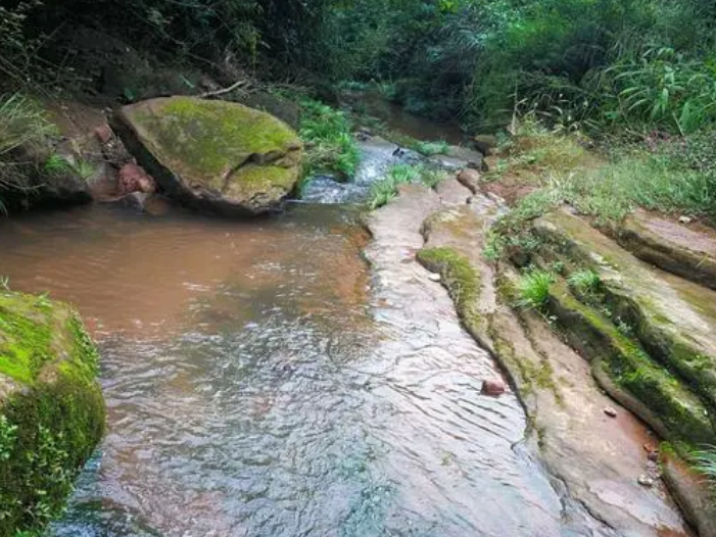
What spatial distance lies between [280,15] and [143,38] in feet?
10.6

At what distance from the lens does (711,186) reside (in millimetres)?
6507

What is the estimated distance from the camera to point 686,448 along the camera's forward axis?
357cm

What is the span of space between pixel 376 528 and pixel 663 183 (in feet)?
18.1

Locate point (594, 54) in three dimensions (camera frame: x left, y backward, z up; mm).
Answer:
(-4311, -12017, 3897)

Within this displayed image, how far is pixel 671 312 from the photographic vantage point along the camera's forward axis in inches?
174

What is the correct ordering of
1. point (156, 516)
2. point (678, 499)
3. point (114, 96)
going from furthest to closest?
1. point (114, 96)
2. point (678, 499)
3. point (156, 516)

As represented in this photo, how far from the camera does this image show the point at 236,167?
705 centimetres

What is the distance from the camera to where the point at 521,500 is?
3.20m

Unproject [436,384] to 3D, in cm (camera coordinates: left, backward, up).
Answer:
(-50, -420, -74)

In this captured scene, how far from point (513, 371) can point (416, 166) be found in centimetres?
630

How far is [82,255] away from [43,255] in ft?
0.96

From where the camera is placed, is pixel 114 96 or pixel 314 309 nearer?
pixel 314 309

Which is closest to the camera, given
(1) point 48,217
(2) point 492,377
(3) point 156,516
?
(3) point 156,516

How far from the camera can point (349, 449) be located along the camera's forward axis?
338cm

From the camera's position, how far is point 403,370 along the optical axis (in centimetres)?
431

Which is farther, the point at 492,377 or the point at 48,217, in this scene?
the point at 48,217

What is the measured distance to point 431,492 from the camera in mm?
3171

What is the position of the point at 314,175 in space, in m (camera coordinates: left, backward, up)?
(0.61, -9.09, 1.30)

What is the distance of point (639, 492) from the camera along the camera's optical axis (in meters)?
3.34

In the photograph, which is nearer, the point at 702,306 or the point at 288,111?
the point at 702,306

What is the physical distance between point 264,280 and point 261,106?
5.23m

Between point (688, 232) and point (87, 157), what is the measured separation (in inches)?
240
